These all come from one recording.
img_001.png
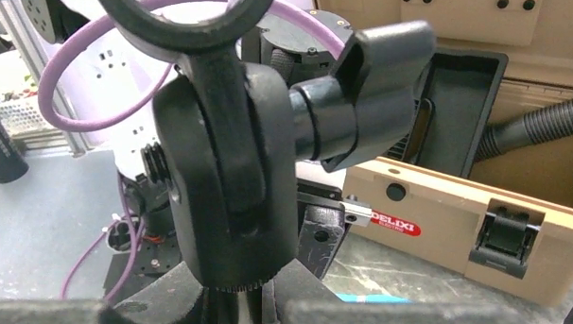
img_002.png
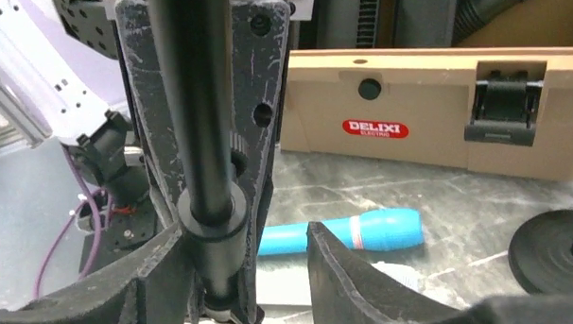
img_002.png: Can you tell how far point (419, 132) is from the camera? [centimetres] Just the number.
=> 46.9
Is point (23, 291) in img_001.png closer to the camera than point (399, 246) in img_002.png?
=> no
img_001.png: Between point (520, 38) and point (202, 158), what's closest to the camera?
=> point (202, 158)
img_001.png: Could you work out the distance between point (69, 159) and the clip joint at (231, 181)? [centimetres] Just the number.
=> 93.4
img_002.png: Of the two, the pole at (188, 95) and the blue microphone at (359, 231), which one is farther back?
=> blue microphone
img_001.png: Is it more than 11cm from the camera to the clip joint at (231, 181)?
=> no
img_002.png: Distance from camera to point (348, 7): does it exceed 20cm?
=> yes
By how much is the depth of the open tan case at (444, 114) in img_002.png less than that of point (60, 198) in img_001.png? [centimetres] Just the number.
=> 34.3
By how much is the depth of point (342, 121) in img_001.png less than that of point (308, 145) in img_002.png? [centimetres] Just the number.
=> 46.8
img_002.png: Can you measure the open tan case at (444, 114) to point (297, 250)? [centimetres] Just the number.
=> 21.2
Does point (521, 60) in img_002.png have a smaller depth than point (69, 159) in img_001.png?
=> yes
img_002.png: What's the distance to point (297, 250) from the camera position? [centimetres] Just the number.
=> 46.0
